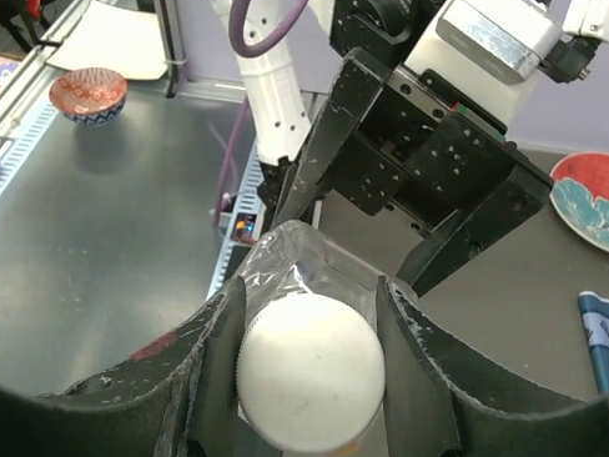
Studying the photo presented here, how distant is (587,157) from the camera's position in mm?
792

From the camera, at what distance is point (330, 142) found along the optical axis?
0.791ft

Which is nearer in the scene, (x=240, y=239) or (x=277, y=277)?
(x=277, y=277)

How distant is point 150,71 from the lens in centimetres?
88.9

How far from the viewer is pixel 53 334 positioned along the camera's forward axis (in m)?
0.602

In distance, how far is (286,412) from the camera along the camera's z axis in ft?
0.377

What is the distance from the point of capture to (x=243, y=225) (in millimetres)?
713

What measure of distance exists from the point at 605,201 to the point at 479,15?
0.716m

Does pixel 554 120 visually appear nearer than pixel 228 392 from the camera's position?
No

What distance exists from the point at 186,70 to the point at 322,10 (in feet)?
1.905

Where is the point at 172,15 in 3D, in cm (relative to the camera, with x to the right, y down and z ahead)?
(-21.4, -34.7, 80.0)

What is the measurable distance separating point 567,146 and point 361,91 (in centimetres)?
81.7

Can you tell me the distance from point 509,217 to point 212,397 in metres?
0.193

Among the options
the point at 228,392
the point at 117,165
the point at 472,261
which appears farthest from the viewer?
the point at 117,165

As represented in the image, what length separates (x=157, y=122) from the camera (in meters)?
0.836

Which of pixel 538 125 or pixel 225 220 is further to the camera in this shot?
pixel 538 125

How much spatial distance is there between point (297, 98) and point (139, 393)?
1.723 ft

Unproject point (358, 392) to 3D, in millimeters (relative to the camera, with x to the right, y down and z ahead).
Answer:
(13, 39, 116)

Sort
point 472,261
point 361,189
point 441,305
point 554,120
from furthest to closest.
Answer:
point 554,120 → point 472,261 → point 441,305 → point 361,189

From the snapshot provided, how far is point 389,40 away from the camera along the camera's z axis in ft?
1.014

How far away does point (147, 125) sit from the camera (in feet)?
2.730

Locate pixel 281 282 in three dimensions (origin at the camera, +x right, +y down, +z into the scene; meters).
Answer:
(-0.008, 0.018, 0.167)

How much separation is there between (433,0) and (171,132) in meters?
0.619
